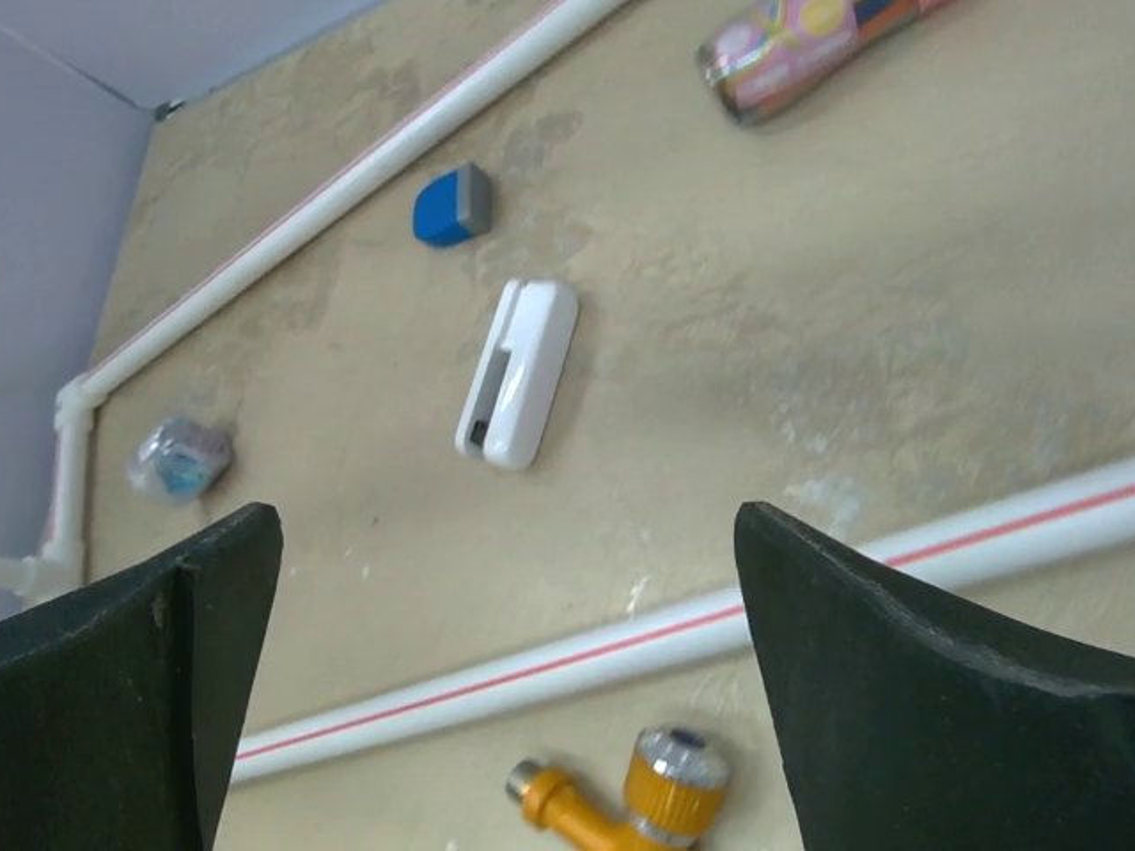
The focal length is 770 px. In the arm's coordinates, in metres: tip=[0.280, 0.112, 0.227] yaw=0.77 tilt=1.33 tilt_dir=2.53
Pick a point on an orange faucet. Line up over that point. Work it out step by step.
Orange faucet: pixel (676, 772)
Going straight down, the gripper lands at: (841, 627)
Gap right in the picture ≈ -0.059 m
Gap up in the picture ≈ -0.054 m
Picture right, in the arm's axes = (cos(yaw), sin(yaw)) = (cos(0.77), sin(0.77)) = (0.718, 0.696)
Picture up, in the arm's axes = (-sin(yaw), cos(yaw)) = (-0.696, 0.718)
Move = gap right * picture right + gap up * picture up = -0.059 * (0.718, 0.696) + (-0.054) * (-0.696, 0.718) = (-0.005, -0.080) m
New position = tip + move = (0.280, 0.112) + (-0.005, -0.080) = (0.275, 0.032) m
Distance to move = sqrt((-0.005)^2 + (-0.080)^2) = 0.080 m
Lined up before moving (within 0.02 m)? 0.080 >= 0.02, so no
